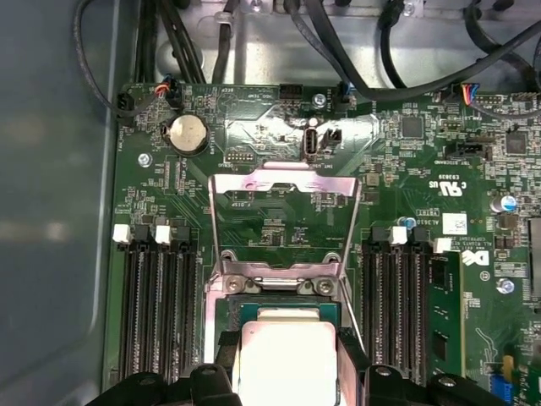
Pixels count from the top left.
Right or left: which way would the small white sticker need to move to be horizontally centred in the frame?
Left
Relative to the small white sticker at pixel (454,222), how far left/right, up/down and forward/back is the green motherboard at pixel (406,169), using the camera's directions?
2.5cm left, 2.9cm up, 0.3cm forward
